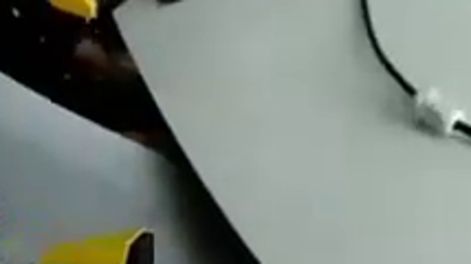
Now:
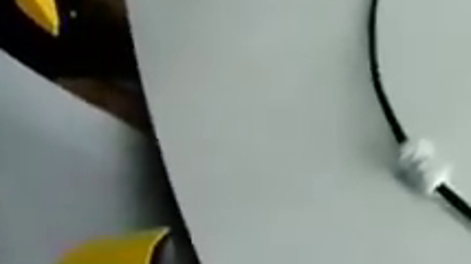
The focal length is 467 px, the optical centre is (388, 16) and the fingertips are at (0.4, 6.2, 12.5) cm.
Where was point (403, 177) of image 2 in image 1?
[422, 124]
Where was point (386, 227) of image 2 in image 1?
[413, 169]
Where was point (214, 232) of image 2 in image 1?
[252, 213]
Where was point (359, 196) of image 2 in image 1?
[383, 149]
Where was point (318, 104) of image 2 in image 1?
[328, 82]
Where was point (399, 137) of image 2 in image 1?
[409, 91]
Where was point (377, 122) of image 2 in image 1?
[386, 84]
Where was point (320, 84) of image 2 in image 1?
[327, 66]
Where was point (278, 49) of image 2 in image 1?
[281, 47]
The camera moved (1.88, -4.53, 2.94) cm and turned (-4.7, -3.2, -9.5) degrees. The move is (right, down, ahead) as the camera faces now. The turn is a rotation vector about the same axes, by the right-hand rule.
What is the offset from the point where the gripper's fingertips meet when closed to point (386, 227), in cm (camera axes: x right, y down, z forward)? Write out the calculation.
Same point in image 1: (413, 169)
Lens distortion: too large to triangulate
Depth by eye ≈ 23.7 cm
Right of the camera ≈ -0.1 cm
Down from the camera ≈ 11.6 cm
Offset = (right, down, depth) - fingertips = (-0.1, 11.6, 23.7) - (0.4, 6.2, 12.5) = (-0.5, 5.4, 11.2) cm
Between the fingers? no
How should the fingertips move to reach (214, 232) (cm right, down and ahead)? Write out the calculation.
Same point in image 1: (252, 213)
Lens distortion: too large to triangulate
Depth by eye ≈ 24.5 cm
Right of the camera ≈ -10.4 cm
Down from the camera ≈ 13.0 cm
Offset = (right, down, depth) - fingertips = (-10.4, 13.0, 24.5) - (0.4, 6.2, 12.5) = (-10.8, 6.8, 12.0) cm
Between the fingers? no
